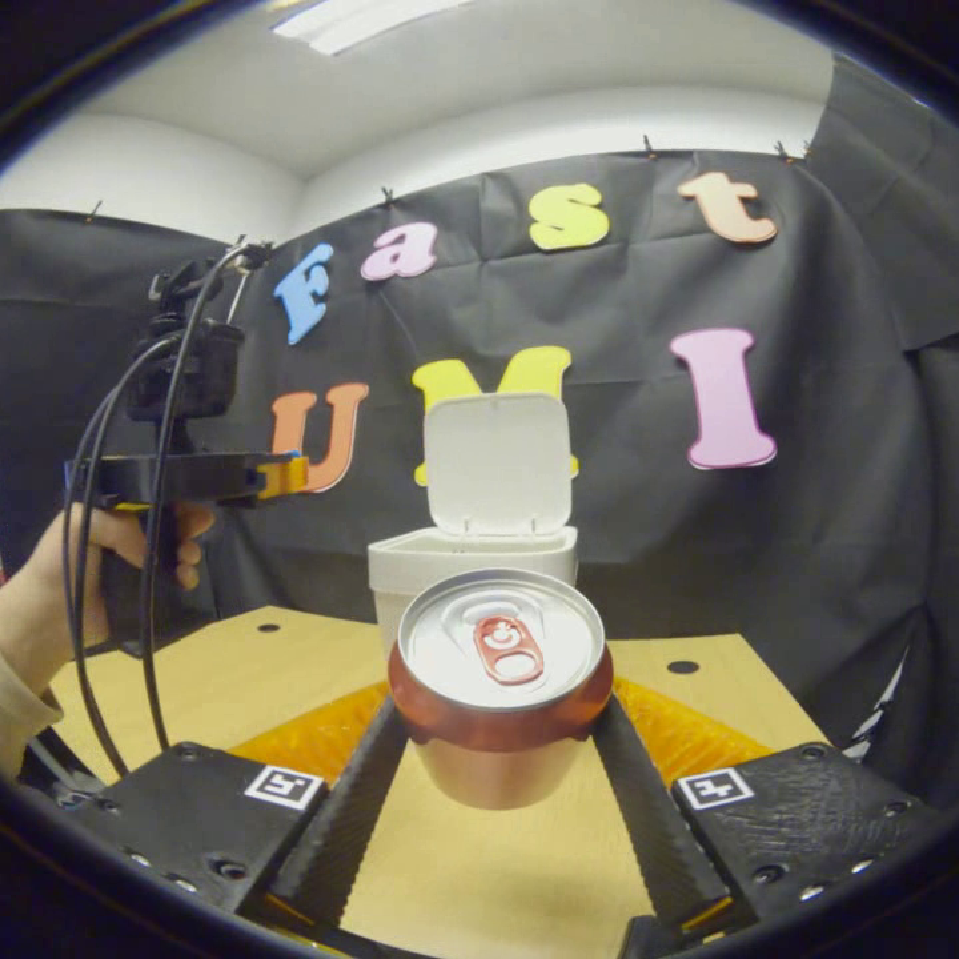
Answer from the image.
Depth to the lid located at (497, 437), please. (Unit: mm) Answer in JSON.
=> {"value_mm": 528}
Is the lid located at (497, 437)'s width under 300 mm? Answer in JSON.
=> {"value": true}
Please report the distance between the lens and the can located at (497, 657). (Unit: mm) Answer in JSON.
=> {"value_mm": 102}
